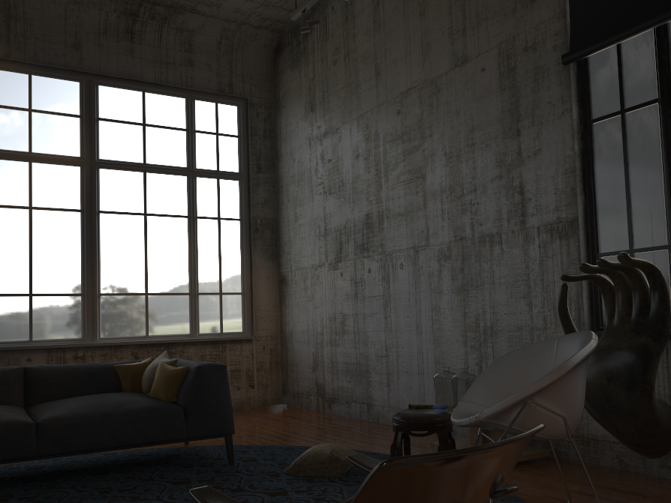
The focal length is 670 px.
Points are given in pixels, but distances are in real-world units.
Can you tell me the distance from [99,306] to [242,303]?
190cm

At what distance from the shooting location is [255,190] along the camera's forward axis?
946cm

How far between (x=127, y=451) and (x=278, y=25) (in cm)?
608

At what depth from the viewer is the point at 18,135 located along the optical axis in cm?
801

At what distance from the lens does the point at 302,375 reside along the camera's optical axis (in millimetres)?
8825

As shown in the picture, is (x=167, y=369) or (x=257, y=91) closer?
(x=167, y=369)

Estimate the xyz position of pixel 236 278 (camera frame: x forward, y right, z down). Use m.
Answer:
(9.23, -1.38, 0.38)

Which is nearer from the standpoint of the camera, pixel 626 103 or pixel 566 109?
pixel 626 103

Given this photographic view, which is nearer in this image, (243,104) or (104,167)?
(104,167)

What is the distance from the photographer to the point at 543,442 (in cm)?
531

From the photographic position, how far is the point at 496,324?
5.81m

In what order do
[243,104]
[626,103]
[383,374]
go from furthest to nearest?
1. [243,104]
2. [383,374]
3. [626,103]

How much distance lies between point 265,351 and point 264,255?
135 centimetres

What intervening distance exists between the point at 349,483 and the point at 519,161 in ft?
9.80

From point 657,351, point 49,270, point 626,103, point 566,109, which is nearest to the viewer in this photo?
point 657,351

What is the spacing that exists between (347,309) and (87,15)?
4888 mm

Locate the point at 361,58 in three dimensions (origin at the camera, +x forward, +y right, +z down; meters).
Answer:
(7.80, 0.30, -2.23)

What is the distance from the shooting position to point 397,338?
7038mm

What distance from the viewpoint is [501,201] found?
5.81 m

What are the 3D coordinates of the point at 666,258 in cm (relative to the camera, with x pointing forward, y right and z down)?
(459, 229, 5)

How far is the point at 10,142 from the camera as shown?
796 centimetres

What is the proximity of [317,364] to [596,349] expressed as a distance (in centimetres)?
471

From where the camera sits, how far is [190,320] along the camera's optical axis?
29.0 feet
